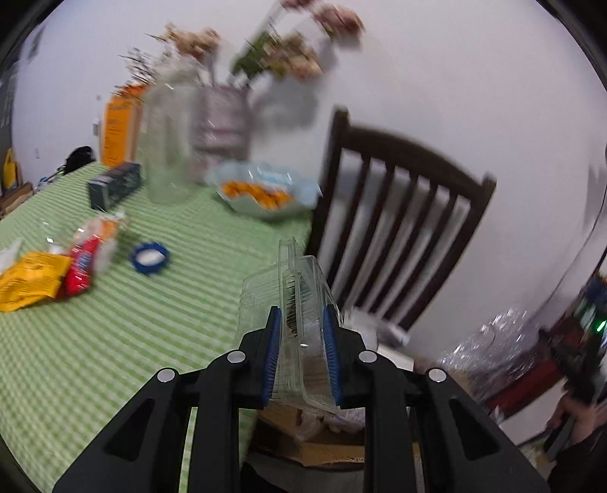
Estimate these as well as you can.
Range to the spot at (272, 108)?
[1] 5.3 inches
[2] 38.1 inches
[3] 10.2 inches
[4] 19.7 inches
4
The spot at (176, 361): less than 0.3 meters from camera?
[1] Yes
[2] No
1
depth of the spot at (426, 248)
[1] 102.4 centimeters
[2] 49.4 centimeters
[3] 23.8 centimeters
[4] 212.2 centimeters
2
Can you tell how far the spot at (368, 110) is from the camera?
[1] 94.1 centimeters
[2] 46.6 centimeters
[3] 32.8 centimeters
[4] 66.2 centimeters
2
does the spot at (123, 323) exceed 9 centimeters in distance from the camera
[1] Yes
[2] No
1
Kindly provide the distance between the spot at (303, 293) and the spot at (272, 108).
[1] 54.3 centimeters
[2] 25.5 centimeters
1
